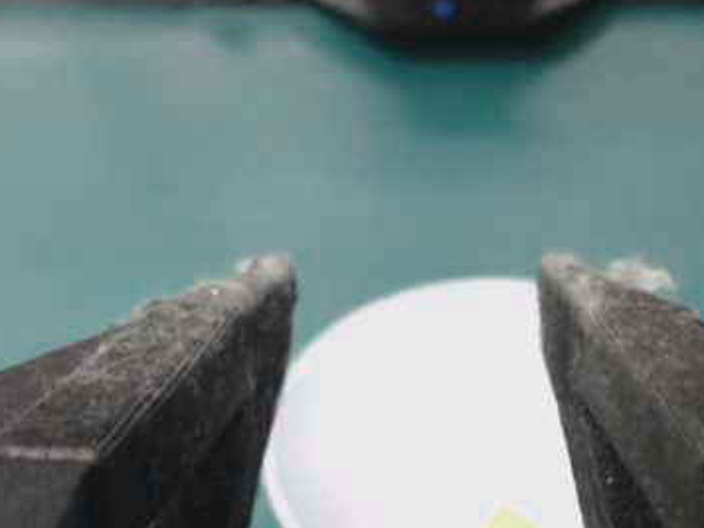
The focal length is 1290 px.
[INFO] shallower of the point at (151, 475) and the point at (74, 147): the point at (151, 475)
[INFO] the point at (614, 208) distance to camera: 60.7 cm
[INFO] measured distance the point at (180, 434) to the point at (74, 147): 58.2 cm
